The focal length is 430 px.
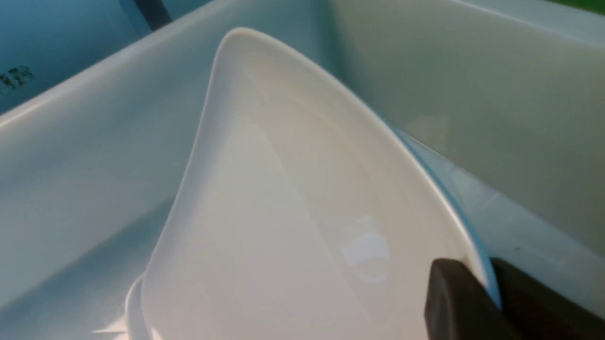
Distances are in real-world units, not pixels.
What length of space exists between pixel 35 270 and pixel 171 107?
7.55 inches

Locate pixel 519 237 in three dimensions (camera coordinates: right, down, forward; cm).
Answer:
(15.4, 4.4, 31.9)

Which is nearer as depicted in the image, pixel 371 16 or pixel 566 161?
pixel 566 161

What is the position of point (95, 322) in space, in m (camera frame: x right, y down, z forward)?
(-0.176, 0.118, 0.351)

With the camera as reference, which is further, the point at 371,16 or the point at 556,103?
the point at 371,16

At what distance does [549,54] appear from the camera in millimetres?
241

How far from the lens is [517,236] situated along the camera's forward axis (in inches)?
12.56

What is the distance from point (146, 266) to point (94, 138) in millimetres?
118

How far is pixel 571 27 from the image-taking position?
0.230 m

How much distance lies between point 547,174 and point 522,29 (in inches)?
4.15

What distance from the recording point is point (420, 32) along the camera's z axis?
31.6 centimetres

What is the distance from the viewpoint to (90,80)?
338mm

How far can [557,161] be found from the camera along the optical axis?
282mm

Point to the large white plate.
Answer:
(283, 213)

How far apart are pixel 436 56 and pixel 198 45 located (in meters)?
0.197

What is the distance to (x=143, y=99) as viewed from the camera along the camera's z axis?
1.207ft

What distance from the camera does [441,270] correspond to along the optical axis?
0.095 meters
